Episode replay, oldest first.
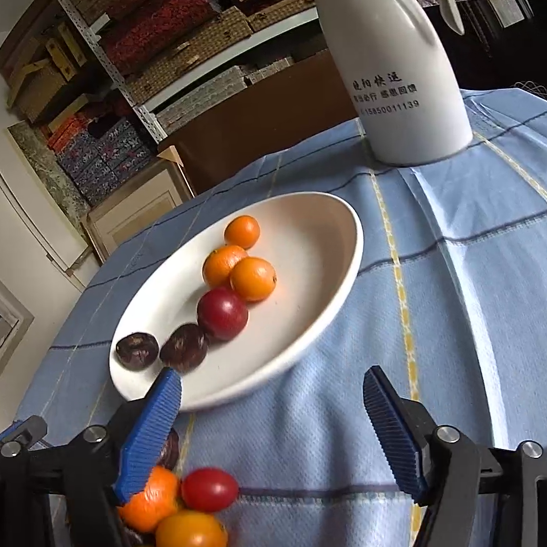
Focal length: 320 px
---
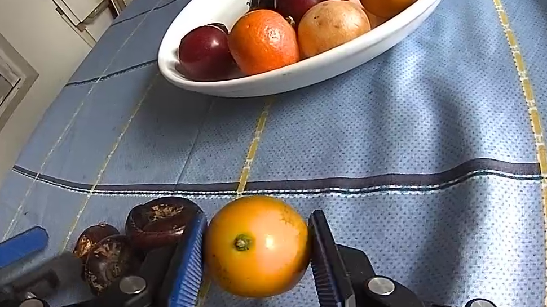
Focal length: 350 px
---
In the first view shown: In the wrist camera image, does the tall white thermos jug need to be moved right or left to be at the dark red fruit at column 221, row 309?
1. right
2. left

2

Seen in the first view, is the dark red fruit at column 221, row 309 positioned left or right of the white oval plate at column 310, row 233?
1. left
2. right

1

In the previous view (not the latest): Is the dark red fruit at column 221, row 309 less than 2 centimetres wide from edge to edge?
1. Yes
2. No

2

